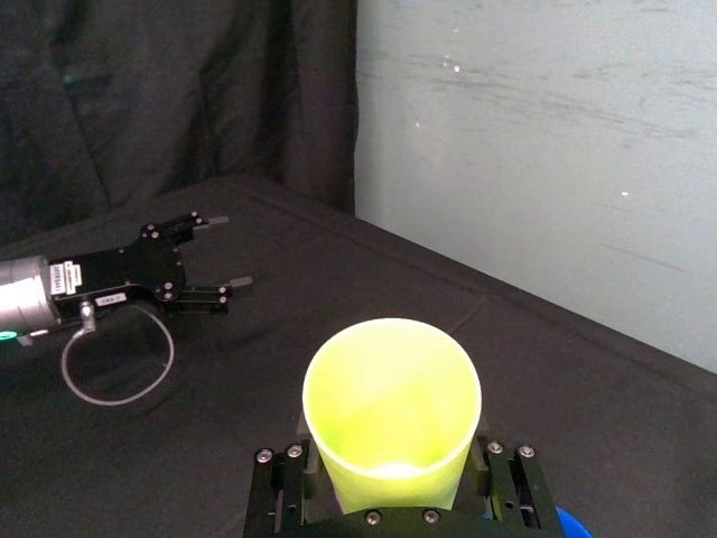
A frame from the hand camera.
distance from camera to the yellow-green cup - 18.0 centimeters
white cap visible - No
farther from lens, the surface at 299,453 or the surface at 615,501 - The surface at 615,501
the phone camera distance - Not in this picture
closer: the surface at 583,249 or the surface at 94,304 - The surface at 94,304
